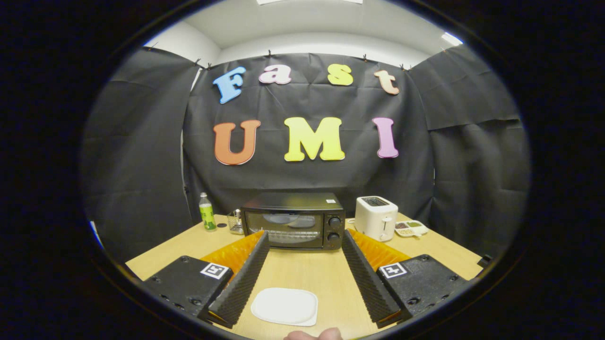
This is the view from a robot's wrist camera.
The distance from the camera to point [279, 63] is 84.9 centimetres.
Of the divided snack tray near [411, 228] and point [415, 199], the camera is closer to the divided snack tray near [411, 228].
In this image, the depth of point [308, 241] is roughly 46.1 centimetres.
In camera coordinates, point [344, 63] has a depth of 85.7 centimetres.
